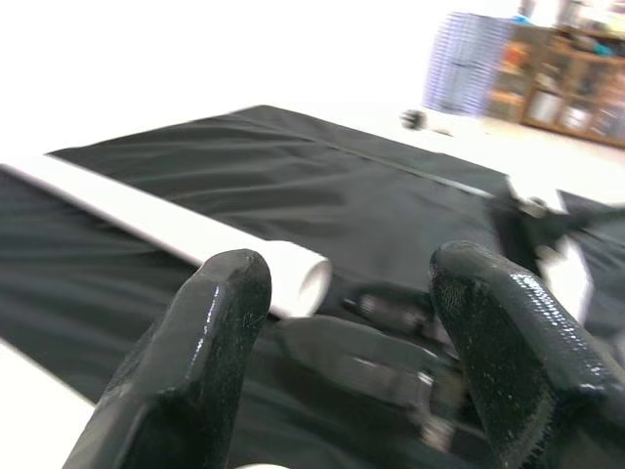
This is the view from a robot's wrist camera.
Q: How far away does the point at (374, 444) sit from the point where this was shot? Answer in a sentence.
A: From where the picture was taken, the point at (374, 444) is about 0.200 m away.
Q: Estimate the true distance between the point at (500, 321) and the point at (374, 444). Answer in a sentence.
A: The direct distance between the point at (500, 321) and the point at (374, 444) works out to 0.159 m.
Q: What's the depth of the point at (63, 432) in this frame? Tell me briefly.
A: The point at (63, 432) sits 0.189 m from the camera.
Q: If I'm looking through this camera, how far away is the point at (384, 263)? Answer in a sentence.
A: Looking through the camera, the point at (384, 263) is about 0.353 m away.
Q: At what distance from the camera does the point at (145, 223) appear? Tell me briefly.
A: The depth of the point at (145, 223) is 0.326 m.
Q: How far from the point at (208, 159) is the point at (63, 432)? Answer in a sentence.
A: The distance separating the point at (63, 432) and the point at (208, 159) is roughly 0.376 m.
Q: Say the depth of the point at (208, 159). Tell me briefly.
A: The camera depth at the point at (208, 159) is 0.513 m.
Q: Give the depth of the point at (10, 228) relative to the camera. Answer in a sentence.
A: Seen from the camera, the point at (10, 228) lies at a depth of 0.338 m.
